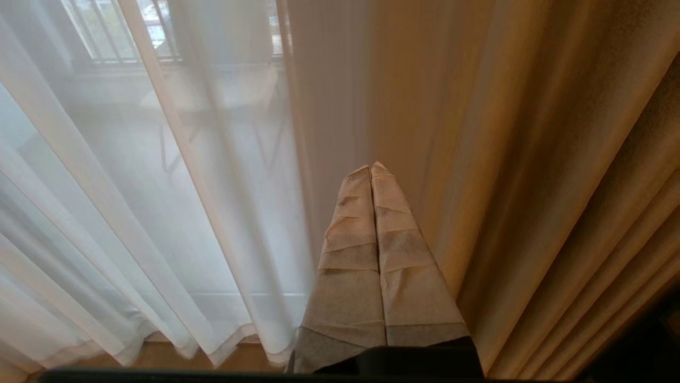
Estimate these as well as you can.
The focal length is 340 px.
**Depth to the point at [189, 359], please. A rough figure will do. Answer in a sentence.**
Relative to the camera, the point at [189, 359] sits at a depth of 1293 mm.

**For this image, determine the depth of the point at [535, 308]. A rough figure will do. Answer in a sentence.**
The distance between the lens and the point at [535, 308] is 609 mm.

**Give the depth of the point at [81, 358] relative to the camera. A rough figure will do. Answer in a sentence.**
Along the camera's viewing axis, the point at [81, 358] is 1281 mm out.

